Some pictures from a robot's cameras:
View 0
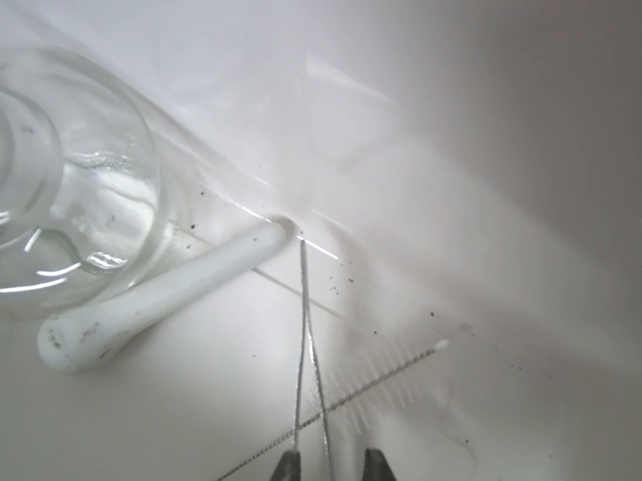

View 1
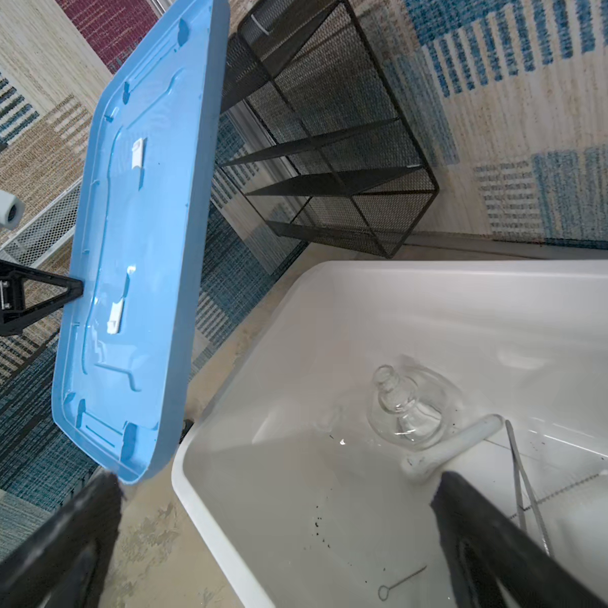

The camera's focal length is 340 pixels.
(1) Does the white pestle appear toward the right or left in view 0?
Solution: Left
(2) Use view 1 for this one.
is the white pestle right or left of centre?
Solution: Right
